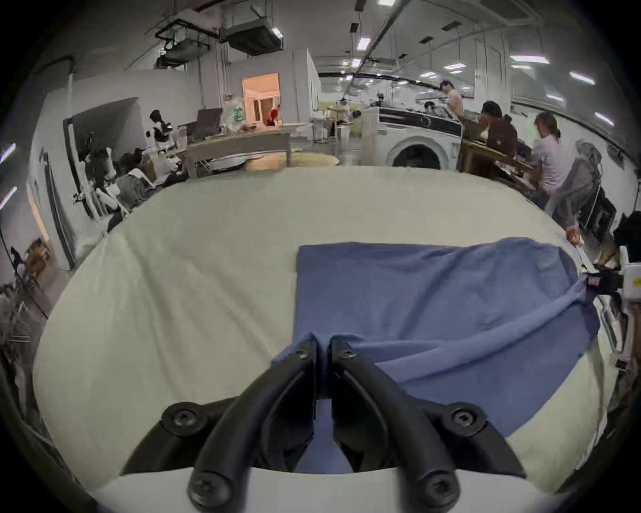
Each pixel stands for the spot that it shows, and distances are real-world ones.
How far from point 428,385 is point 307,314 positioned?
5.69 inches

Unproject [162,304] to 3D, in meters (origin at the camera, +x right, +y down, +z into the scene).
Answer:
(-0.231, 0.068, 0.209)

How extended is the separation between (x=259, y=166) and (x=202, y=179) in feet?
2.308

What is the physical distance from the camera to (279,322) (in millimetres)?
200

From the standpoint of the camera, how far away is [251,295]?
0.230m

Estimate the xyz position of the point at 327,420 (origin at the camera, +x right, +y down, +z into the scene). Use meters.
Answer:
(0.005, 0.127, 0.111)

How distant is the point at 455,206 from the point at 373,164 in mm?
756

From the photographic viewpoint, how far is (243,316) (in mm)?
204

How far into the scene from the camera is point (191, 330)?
0.183 meters

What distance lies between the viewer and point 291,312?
0.211m

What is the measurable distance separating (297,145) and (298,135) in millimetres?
755

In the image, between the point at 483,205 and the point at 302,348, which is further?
the point at 483,205

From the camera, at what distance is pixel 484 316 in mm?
172

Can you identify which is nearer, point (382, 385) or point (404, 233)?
point (382, 385)

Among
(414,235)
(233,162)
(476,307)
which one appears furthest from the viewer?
(233,162)

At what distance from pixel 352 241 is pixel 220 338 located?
0.788ft

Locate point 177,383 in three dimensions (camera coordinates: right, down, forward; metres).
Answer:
(-0.151, 0.133, 0.132)

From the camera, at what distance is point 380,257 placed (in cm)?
25.9

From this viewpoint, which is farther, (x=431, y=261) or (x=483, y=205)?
(x=483, y=205)

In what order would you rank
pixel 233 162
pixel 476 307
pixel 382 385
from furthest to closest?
pixel 233 162 → pixel 476 307 → pixel 382 385

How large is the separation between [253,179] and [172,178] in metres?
2.876

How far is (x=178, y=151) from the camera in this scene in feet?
2.421

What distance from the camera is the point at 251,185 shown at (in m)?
0.577
